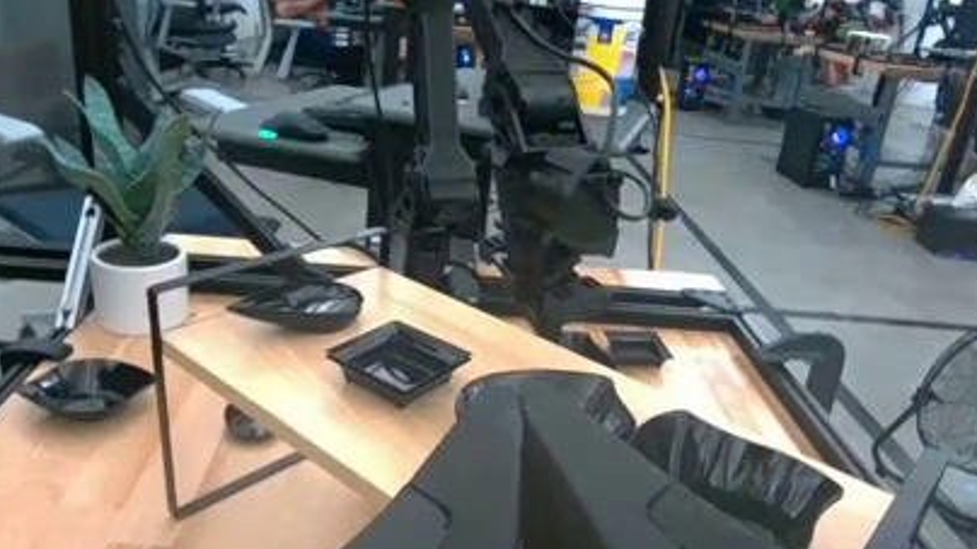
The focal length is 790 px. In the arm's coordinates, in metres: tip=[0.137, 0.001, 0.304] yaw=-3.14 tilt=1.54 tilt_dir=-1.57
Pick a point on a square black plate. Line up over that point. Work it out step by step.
Square black plate: pixel (395, 361)
Spot straight below the gripper: below the image
Offset right in the image ~ -0.026 m
Offset up in the image ~ 0.311 m
Image right, in the arm's axes = (cos(yaw), sin(yaw)) = (cos(-3.14), sin(-3.14)) = (-1.000, -0.002)
Image up, in the arm's axes = (-sin(yaw), cos(yaw)) = (0.002, -1.000)
Move = offset right * image right + offset up * image up = -0.026 * (-1.000, -0.002) + 0.311 * (0.002, -1.000) = (0.027, -0.311) m
New position = tip + move = (0.137, 0.001) + (0.027, -0.311) = (0.164, -0.310) m
Distance to move = sqrt(0.027**2 + (-0.311)**2) = 0.312 m
Lined up already (within 0.02 m)? 0.312 >= 0.02, so no
